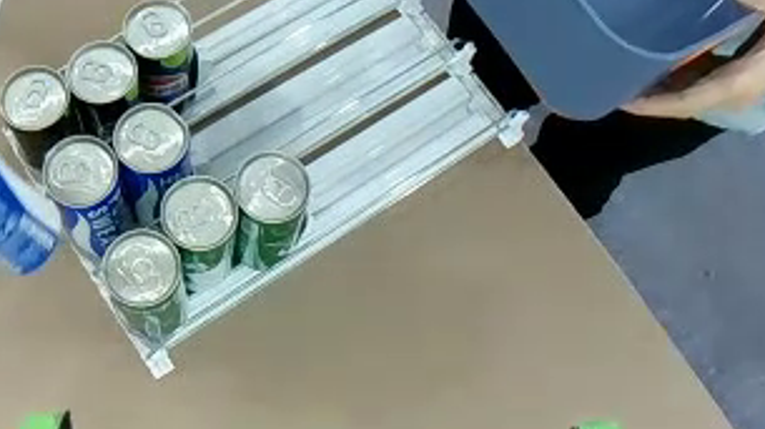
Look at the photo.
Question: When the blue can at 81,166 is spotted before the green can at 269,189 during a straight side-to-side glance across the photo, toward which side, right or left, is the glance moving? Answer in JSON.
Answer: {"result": "right"}

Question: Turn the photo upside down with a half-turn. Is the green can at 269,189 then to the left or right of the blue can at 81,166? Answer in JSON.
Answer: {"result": "left"}

